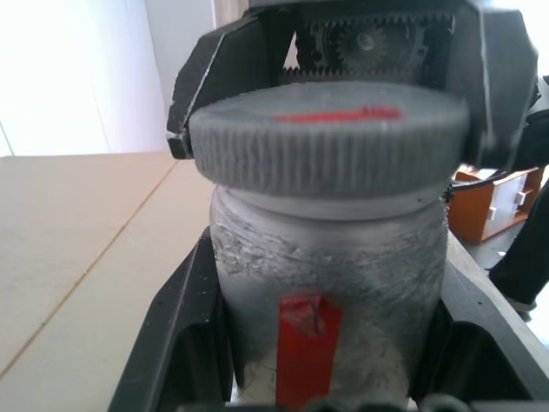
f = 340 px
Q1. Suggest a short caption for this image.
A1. Gripper around a grey jar

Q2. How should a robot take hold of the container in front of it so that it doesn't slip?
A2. Close the fingers evenly on opposite sides of it, with a firm but gentle grip.

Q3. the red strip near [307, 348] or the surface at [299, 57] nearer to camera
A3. The red strip near [307, 348]

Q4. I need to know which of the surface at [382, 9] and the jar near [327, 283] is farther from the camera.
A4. The surface at [382, 9]

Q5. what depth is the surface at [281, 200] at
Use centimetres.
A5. Approximately 5.3 cm

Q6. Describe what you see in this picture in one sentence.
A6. A scuffed grey jar with a ribbed lid and red markings is between the black parts of a gripper, with a pale tabletop and a wooden cabinet in the background.

